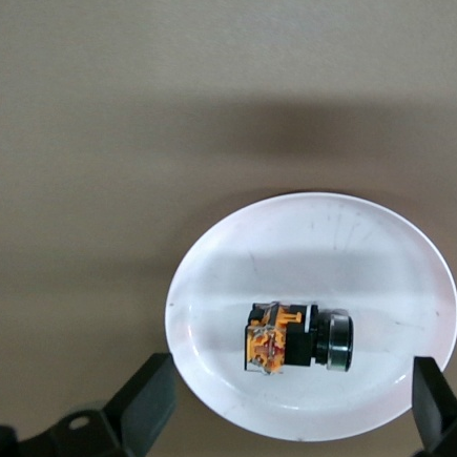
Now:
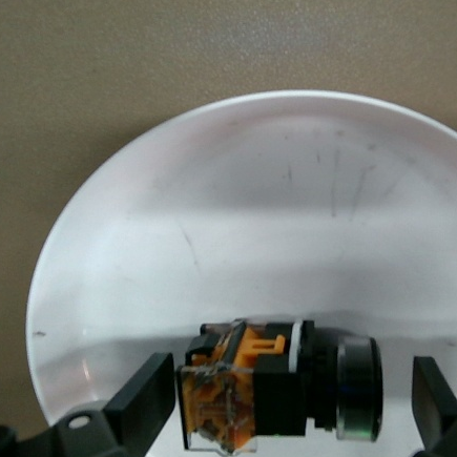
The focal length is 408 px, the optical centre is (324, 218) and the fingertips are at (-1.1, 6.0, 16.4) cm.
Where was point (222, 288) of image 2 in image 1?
[268, 283]
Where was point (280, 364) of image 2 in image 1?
[299, 328]
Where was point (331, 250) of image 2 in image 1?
[331, 266]
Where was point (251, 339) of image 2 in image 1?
[282, 314]
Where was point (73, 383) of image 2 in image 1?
[181, 332]
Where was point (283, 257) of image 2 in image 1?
[303, 269]
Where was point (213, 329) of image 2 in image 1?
[260, 306]
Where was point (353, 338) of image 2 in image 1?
[339, 316]
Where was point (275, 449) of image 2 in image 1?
[293, 372]
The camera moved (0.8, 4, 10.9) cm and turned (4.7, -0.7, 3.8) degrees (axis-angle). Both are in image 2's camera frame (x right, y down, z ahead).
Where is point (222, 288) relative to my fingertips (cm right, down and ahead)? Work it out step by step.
In image 1: (268, 283)
Lens distortion: small
With the camera's turn undone = (268, 283) rotated by (-4.7, 0.7, -3.8) degrees = (278, 321)
Disparity in x = 278 - 222 = 56 px
Pixels from centre = 278 - 324 = -46 px
Depth = (focal length · move right - pixels from centre · move ahead) / disparity = (408 · 0.8 - (-46) · 10.9) / 56 = (326.4 - (-501.4)) / 56 = 827.8 / 56 = 14.8 cm
Right of the camera = (x - centre x) · depth / focal length = (222 - 324) · 14.8 / 408 = -3.7 cm
Down from the camera = (y - centre y) · depth / focal length = (288 - 218) · 14.8 / 408 = 2.5 cm
Offset = (right, down, depth) - fingertips = (-3.7, 2.5, 14.8) - (-1.1, 6.0, 16.4) = (-2.6, -3.5, -1.6) cm
Is that point where the fingertips would close? no
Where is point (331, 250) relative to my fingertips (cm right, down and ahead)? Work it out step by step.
In image 1: (331, 266)
Lens distortion: small
With the camera's turn undone = (331, 266) rotated by (-4.7, 0.7, -3.8) degrees = (340, 300)
Disparity in y = 300 - 250 = 50 px
Pixels from centre = 300 - 218 = 82 px
Depth = (focal length · move down - pixels from centre · move ahead) / disparity = (408 · 4 - 82 · 10.9) / 50 = (1632 - 893.8) / 50 = 738.2 / 50 = 14.8 cm
Right of the camera = (x - centre x) · depth / focal length = (331 - 324) · 14.8 / 408 = 0.3 cm
Down from the camera = (y - centre y) · depth / focal length = (250 - 218) · 14.8 / 408 = 1.2 cm
Offset = (right, down, depth) - fingertips = (0.3, 1.2, 14.8) - (-1.1, 6.0, 16.4) = (1.4, -4.8, -1.6) cm
Is that point where the fingertips would close? no
